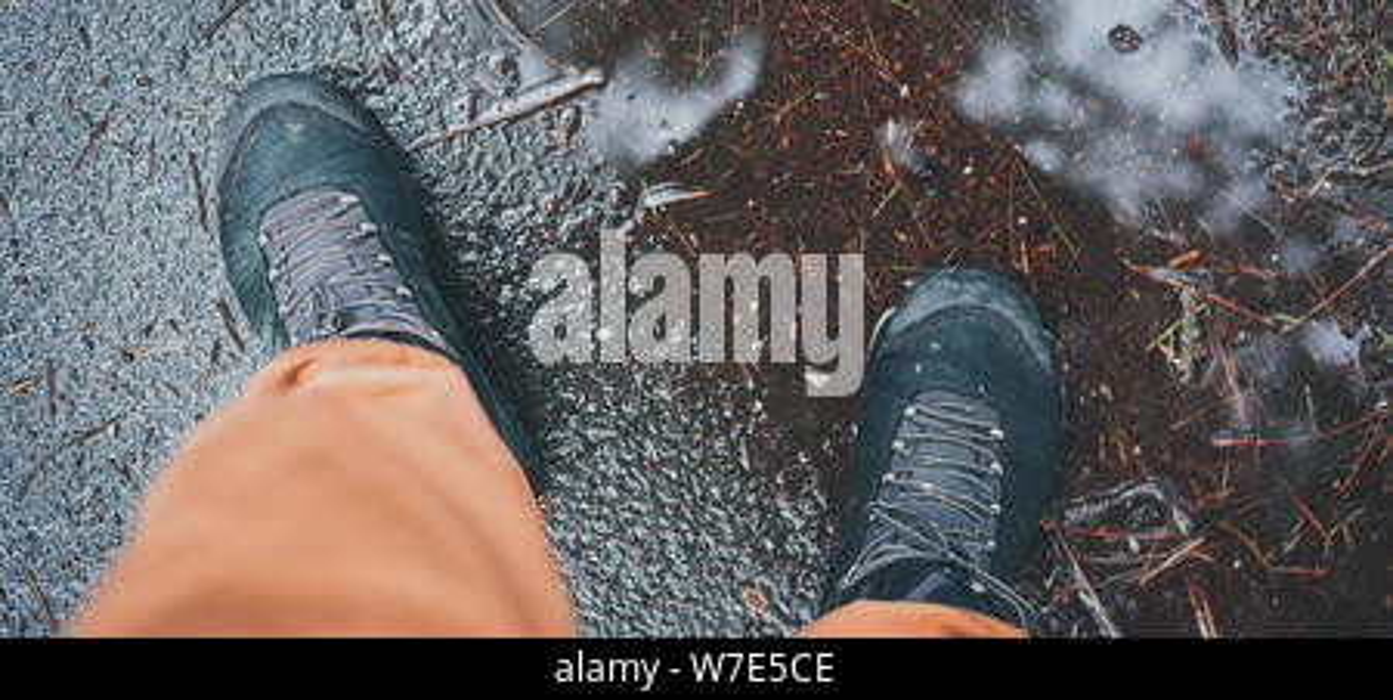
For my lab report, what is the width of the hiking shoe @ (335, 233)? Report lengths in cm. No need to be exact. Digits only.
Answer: 12
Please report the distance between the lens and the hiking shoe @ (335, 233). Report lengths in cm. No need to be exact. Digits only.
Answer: 57
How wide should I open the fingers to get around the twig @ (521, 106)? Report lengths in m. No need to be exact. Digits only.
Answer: 0.01
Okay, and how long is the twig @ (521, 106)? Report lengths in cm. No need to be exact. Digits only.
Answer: 12
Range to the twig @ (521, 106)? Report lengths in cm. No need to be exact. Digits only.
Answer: 56
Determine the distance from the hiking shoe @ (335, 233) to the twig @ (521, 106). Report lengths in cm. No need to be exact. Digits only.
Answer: 13
